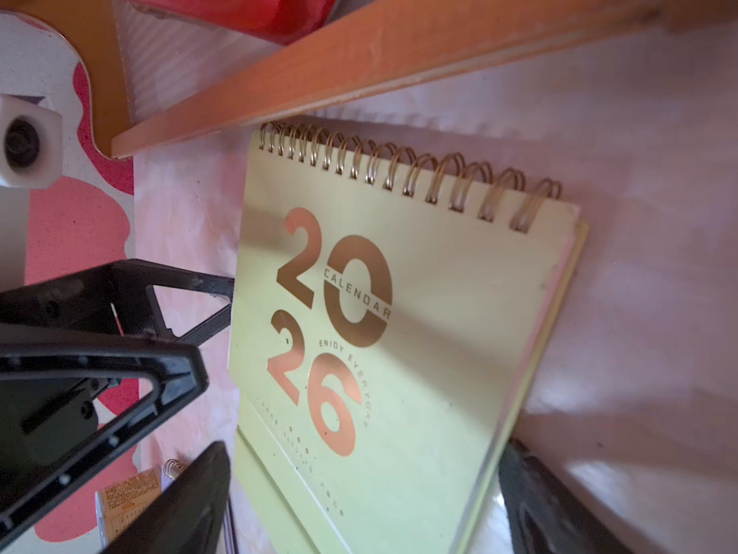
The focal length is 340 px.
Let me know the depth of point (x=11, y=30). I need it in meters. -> about 0.354 meters
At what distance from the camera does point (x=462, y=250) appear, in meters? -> about 0.094 meters
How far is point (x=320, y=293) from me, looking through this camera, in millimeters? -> about 138 millimeters
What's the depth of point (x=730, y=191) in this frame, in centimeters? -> about 6.5 centimeters
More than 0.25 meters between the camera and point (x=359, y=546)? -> no
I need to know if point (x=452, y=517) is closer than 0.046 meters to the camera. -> no
